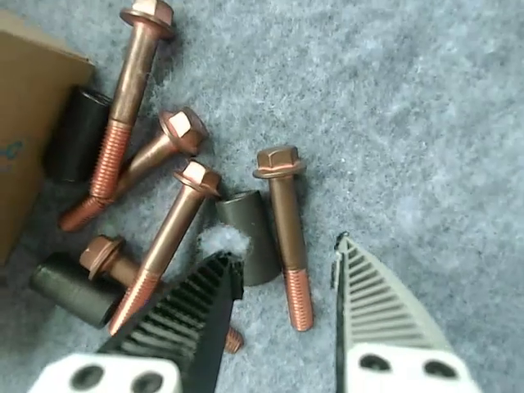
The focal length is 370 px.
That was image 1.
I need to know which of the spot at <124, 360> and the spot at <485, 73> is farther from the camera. the spot at <485, 73>
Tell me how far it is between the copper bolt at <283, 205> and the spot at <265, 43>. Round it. 6 cm
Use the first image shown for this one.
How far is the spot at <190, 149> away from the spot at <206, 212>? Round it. 3 cm
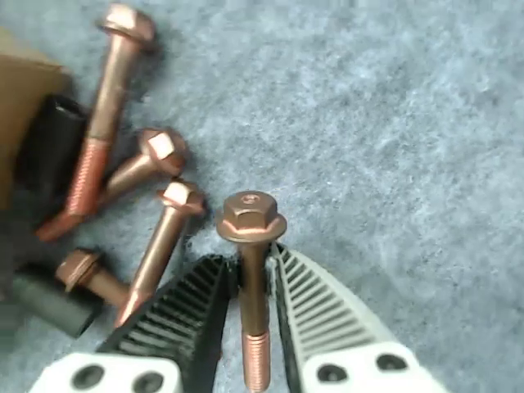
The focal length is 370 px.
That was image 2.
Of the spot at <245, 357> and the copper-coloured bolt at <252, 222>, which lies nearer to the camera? the copper-coloured bolt at <252, 222>
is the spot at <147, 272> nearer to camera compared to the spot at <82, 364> no
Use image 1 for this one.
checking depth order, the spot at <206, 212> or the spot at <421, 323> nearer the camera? the spot at <421, 323>
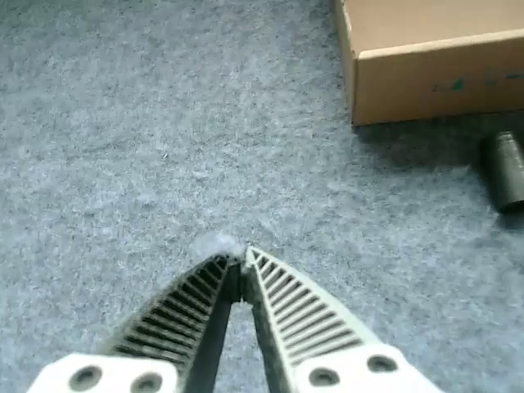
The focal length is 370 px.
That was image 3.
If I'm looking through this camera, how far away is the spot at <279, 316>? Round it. 10 cm
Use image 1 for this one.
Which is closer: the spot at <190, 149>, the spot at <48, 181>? the spot at <190, 149>
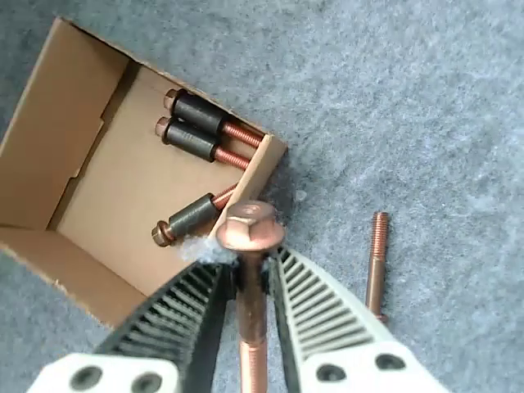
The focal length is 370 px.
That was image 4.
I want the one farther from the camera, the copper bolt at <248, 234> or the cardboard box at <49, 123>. the cardboard box
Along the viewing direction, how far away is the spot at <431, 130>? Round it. 23 cm
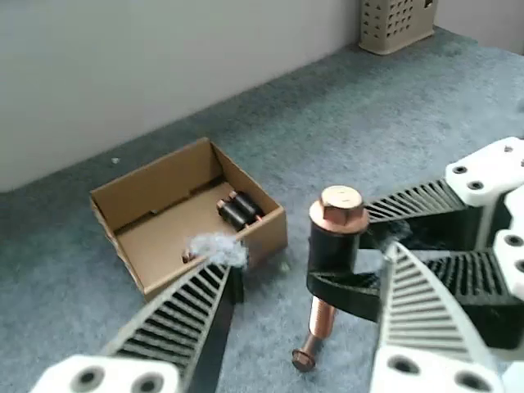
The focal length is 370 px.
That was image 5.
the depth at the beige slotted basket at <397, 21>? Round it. 64 cm
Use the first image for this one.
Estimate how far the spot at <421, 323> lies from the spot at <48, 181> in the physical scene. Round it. 15 cm
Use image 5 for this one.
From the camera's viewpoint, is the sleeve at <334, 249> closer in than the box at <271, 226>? yes
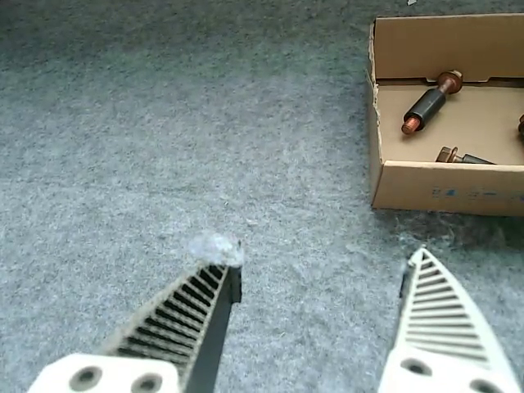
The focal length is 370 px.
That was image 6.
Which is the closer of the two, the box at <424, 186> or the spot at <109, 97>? the box at <424, 186>
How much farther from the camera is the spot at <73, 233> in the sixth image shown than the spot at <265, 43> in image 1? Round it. 14 cm
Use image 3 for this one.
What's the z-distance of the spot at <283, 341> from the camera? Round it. 9 cm
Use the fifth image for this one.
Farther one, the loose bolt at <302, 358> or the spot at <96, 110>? the spot at <96, 110>
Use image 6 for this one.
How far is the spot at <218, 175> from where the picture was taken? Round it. 30 cm
